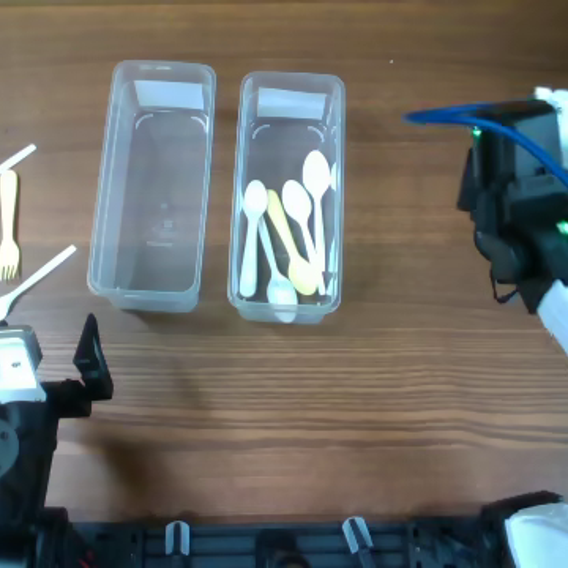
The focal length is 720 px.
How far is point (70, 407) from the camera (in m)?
0.716
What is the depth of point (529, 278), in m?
0.523
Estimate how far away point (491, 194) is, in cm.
57.7
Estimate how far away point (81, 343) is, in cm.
71.7
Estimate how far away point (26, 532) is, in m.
0.638
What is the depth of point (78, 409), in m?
0.719
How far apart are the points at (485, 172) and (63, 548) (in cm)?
51.8
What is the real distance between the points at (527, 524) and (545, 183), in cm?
31.0
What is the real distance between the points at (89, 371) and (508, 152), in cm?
43.2
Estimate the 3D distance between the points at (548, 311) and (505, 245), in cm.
5.5
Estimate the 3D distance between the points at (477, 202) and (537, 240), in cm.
19.8
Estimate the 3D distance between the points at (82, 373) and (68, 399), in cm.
2.9
